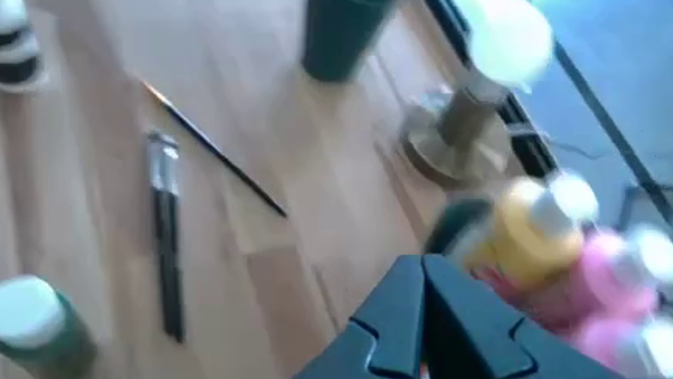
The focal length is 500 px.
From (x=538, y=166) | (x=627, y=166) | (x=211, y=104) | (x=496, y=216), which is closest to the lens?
(x=496, y=216)

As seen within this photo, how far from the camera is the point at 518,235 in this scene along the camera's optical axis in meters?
0.258

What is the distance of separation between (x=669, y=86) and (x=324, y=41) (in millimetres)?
2190

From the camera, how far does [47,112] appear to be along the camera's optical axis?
38.2 centimetres

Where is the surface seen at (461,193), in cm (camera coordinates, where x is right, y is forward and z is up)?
(11.1, 43.6, -0.3)

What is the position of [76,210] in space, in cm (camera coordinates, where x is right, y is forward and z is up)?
(-17.4, 35.2, -1.4)

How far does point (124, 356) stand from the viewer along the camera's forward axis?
31.5 centimetres

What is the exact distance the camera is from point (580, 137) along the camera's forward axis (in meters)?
1.745

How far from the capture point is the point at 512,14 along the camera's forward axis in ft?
1.099

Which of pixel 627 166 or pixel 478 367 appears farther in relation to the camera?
pixel 627 166

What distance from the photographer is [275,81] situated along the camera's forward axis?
1.469 feet

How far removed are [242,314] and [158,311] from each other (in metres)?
0.052

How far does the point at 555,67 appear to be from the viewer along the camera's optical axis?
1.907 metres

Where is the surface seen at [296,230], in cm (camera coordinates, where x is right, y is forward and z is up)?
(-2.9, 38.3, -3.1)

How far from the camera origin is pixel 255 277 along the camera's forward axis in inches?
14.08

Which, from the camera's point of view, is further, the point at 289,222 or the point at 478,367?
the point at 289,222

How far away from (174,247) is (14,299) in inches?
5.08

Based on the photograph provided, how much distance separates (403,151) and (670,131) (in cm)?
193.9

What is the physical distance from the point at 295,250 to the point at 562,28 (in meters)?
2.063

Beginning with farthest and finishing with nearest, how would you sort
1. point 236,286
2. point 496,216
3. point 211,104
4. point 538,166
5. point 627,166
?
point 627,166
point 538,166
point 211,104
point 236,286
point 496,216

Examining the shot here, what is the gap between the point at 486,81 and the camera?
1.169 ft

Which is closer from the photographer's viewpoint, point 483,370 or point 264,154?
point 483,370

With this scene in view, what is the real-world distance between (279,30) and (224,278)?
24.8cm
